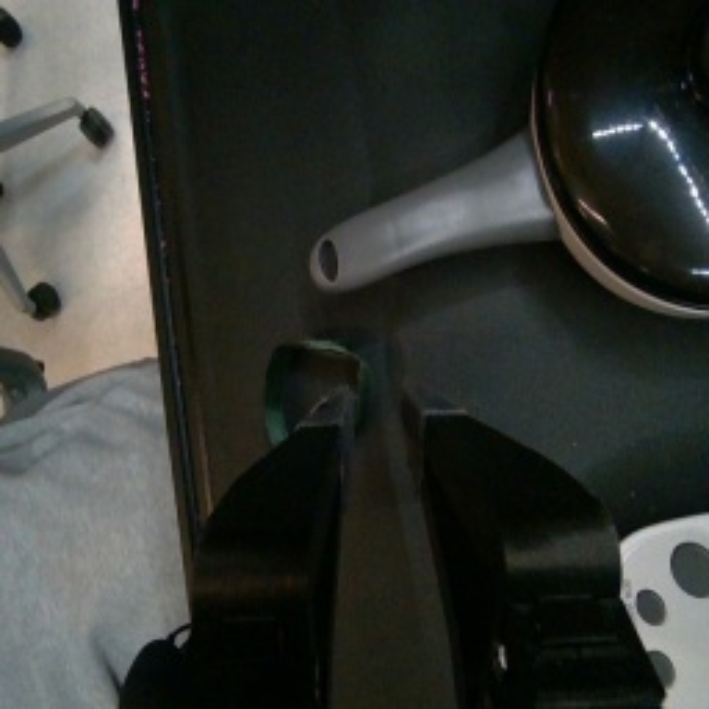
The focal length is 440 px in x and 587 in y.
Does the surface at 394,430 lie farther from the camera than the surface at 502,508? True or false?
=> True.
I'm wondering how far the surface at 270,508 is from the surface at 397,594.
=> 12.3 cm.
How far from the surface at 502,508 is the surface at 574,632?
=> 1.8 cm.
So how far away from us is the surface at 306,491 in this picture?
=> 8.6 cm.
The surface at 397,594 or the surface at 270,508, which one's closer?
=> The surface at 270,508.
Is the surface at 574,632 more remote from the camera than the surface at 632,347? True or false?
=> False.
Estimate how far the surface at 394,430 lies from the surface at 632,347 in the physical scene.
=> 10.0 cm.
